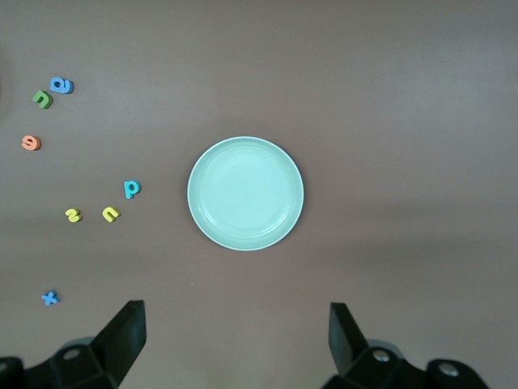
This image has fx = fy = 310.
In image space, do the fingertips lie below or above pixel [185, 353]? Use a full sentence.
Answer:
The fingertips appear above pixel [185, 353] in the image.
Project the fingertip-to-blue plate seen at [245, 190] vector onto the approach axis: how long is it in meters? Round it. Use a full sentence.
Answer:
Moving straight along its axis, the tool tip reaches the level of the blue plate after 0.40m.
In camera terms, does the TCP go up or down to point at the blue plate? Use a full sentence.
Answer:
In the camera picture, the vertical way to aim at the blue plate is up.
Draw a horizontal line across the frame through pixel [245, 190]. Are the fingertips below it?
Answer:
Yes.
